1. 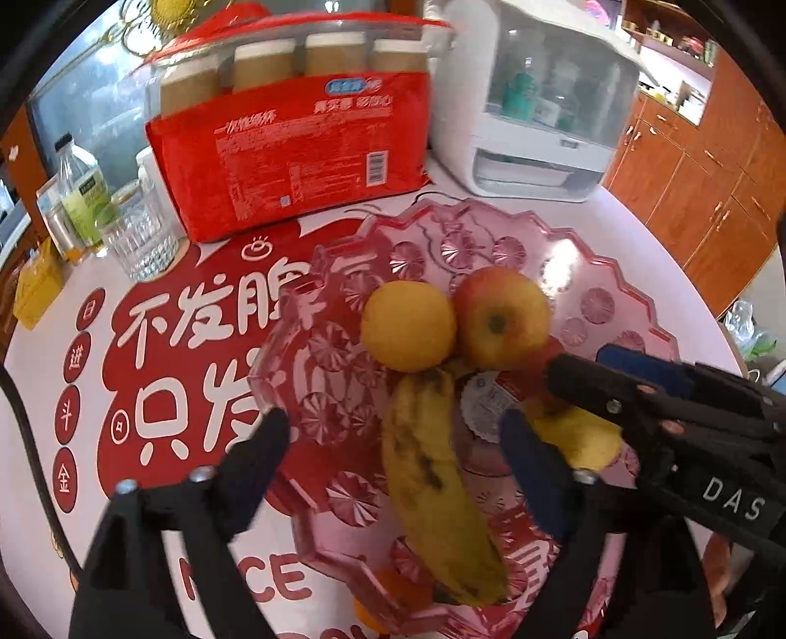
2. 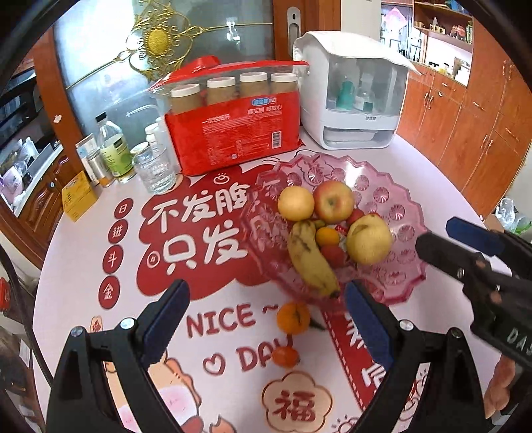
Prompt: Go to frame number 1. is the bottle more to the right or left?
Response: right

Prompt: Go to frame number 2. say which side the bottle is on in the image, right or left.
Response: left

